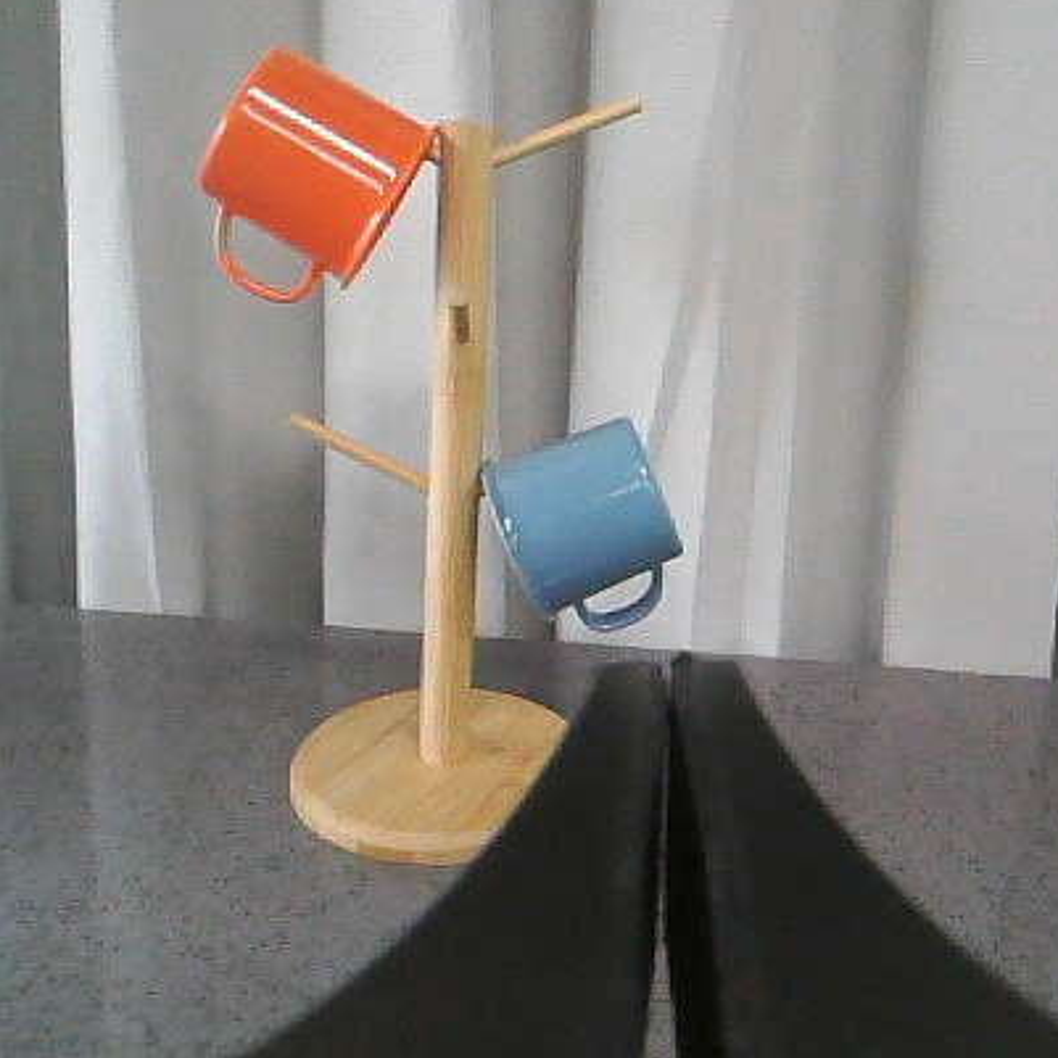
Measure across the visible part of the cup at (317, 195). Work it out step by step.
Real span ~ 6.8 cm
Endpoints: (215, 140), (382, 231)
Apparent span = sqrt((382 - 215)**2 + (231 - 140)**2) = 190 px
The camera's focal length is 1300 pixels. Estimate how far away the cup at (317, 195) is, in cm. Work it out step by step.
Depth = focal length * real span / apparent span = 1300 * 6.8 / 190 = 46.5 cm
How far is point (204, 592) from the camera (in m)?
0.75
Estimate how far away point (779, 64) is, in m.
0.64
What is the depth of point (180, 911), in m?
0.49
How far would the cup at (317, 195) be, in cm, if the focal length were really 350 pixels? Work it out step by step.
Depth = focal length * real span / apparent span = 350 * 6.8 / 190 = 12.5 cm
